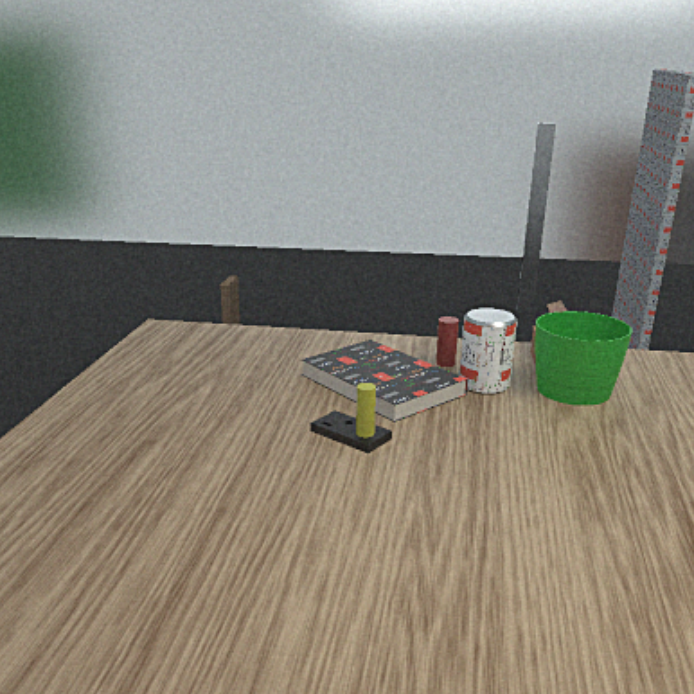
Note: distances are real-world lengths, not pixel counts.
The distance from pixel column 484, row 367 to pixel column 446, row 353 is 11.7 cm.
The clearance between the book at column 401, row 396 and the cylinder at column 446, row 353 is 5.1 cm.
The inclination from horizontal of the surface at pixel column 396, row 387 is 0 degrees.
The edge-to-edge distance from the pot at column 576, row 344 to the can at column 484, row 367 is 2.7 cm.
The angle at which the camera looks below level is 21 degrees.
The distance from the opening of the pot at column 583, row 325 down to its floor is 9.8 cm.
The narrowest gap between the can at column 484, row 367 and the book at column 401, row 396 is 0.9 cm.
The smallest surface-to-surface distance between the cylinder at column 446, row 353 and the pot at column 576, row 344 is 12.4 cm.
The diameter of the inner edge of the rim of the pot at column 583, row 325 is 12.4 cm.
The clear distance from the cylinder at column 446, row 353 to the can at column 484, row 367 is 4.6 cm.
